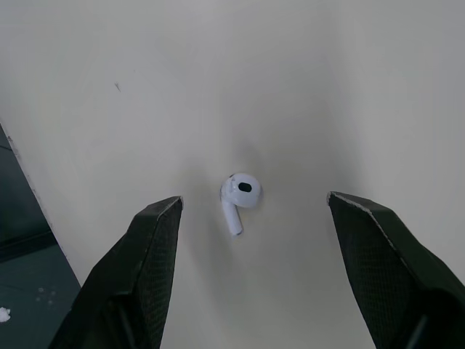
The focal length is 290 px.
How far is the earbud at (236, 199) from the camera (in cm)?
12.8
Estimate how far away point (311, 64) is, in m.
0.113
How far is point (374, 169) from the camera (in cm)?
12.4
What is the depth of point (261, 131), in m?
0.118
